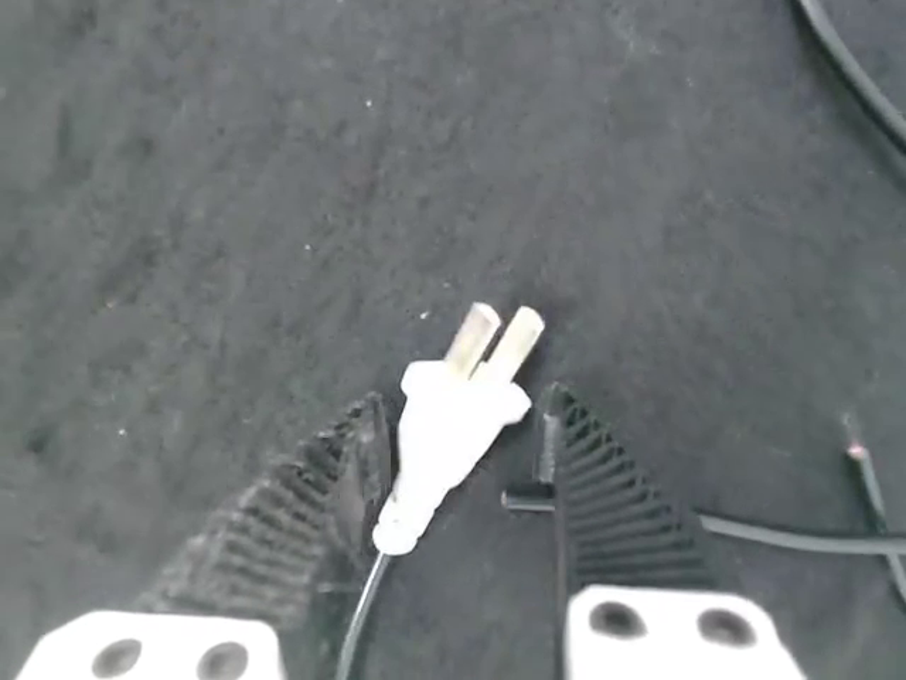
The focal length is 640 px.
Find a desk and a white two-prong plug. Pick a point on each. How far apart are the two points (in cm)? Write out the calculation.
Desk: pixel (170, 170), depth ~ 11.1 cm
White two-prong plug: pixel (446, 425), depth ~ 11.3 cm
Offset in the image plane ~ 6.5 cm
Depth offset = 11.3 - 11.1 = 0.2 cm
Distance = sqrt(offset in the image plane**2 + depth offset**2) = sqrt(6.5**2 + 0.2**2) = 6.5 cm
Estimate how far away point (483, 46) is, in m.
0.112
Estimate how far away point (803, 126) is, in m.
0.120
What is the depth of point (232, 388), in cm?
11.9
